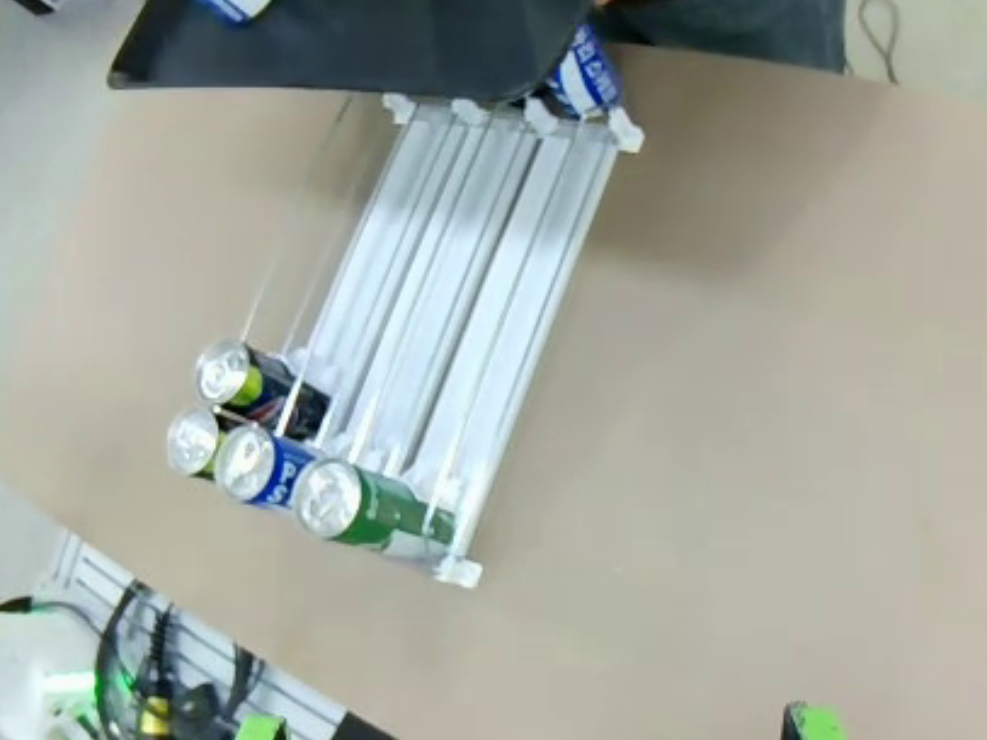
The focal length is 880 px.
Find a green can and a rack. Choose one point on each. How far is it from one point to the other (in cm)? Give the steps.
Green can: at (352, 505), depth ≈ 52.9 cm
Rack: at (423, 336), depth ≈ 69.9 cm
Gap across the image ≈ 12.7 cm
Depth gap = 69.9 − 52.9 = 17.0 cm
Straight-line distance = √(gap across the image² + depth gap²) = √(12.7² + 17.0²) = 21.2 cm
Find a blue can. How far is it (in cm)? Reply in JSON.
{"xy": [585, 81], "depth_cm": 64.8}
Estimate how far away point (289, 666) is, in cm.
68.7
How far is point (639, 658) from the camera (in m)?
0.585
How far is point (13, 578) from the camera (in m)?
2.139
